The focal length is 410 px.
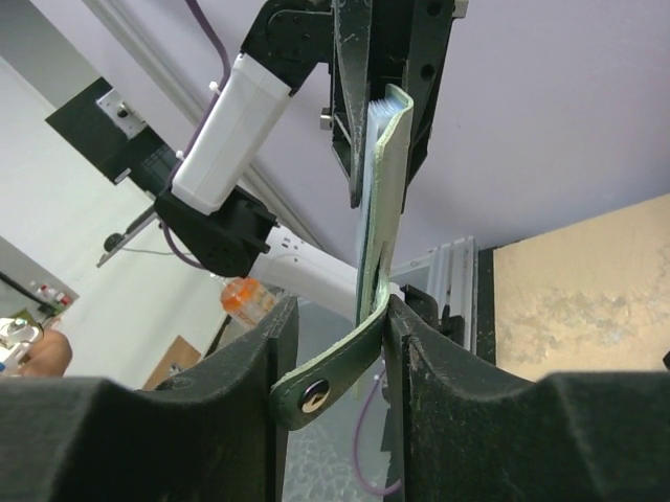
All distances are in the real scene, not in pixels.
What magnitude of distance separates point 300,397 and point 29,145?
3.11 metres

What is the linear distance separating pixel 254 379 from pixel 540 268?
26.13 inches

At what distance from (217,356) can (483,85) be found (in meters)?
0.63

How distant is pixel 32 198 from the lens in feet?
7.92

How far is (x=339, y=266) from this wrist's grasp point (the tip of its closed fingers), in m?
0.37

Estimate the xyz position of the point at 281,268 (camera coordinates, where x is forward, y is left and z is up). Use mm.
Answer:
(490, 72, -14)

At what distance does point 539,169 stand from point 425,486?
0.69m

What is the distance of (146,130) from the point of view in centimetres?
114.6

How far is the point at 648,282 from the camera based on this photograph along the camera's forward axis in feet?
1.71

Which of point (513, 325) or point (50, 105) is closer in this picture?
point (513, 325)

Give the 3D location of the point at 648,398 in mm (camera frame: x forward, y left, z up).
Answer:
(33, -25, -11)

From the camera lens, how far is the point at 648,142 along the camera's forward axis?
0.59 m

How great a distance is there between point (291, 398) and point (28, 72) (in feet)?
11.02

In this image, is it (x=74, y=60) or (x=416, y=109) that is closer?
(x=416, y=109)

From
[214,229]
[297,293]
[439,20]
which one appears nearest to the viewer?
[439,20]

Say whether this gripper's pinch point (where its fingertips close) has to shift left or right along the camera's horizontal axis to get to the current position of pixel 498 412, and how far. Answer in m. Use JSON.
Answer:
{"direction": "right", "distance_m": 0.017}

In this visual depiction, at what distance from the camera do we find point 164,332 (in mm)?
2813

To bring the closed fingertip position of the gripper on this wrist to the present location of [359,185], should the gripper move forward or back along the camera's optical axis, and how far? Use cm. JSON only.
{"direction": "forward", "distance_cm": 8.1}

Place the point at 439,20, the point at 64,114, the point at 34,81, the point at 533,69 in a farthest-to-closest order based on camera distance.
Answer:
the point at 34,81 → the point at 64,114 → the point at 533,69 → the point at 439,20

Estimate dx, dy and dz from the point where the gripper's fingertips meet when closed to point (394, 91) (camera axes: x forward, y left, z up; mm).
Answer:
(85, -31, 110)

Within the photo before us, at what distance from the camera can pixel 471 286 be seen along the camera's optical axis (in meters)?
0.71

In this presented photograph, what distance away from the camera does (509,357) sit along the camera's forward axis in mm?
570

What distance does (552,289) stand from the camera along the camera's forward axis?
1.990ft

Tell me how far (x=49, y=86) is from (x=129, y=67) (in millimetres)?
2284

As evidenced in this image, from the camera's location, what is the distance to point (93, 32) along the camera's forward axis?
2.904ft

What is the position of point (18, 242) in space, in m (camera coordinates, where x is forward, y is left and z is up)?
(2.318, 1.849, 0.083)

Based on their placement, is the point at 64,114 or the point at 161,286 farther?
the point at 161,286
